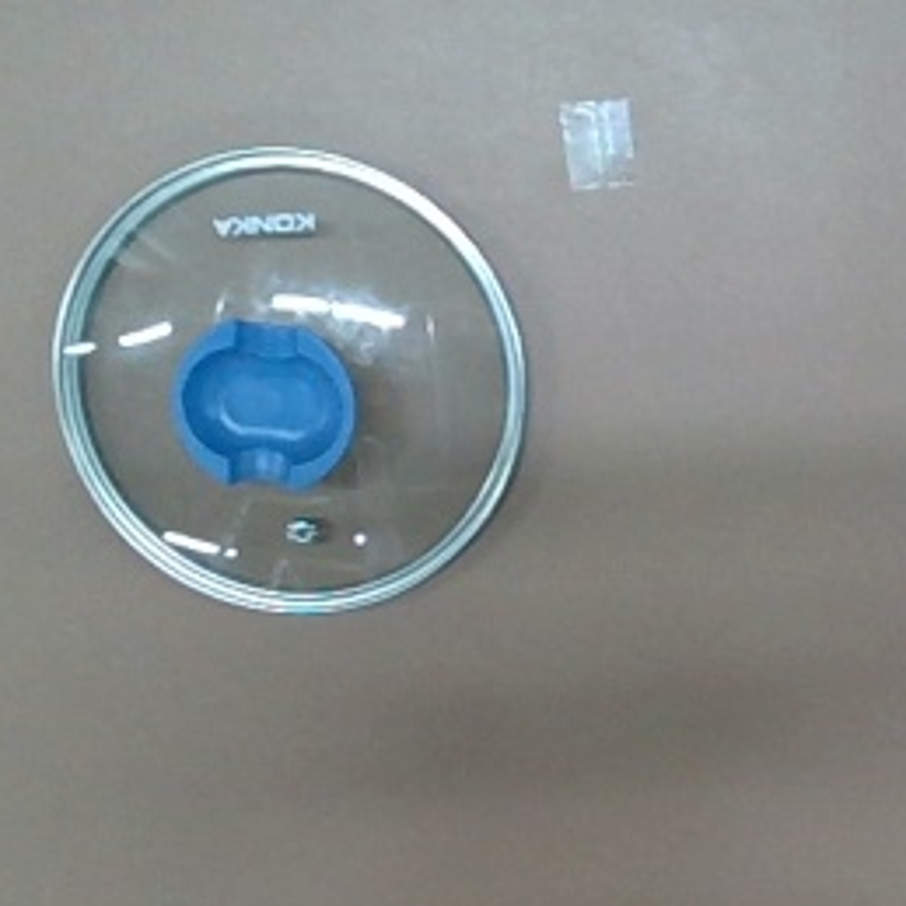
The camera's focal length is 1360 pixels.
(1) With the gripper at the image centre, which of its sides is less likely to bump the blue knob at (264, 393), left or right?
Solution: right
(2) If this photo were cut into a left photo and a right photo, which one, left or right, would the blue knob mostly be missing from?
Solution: right
